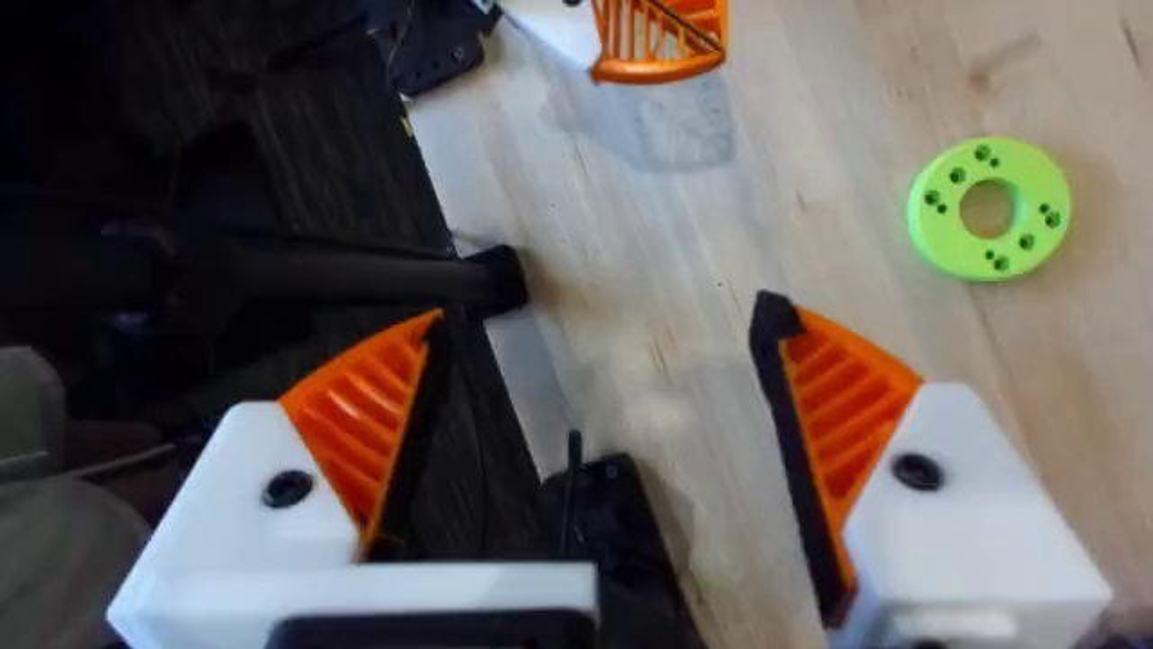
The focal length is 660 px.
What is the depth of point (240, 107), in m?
1.50
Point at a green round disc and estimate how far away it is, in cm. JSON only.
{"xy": [989, 208], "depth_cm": 41.0}
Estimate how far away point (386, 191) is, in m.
1.44
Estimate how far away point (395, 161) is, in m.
1.43
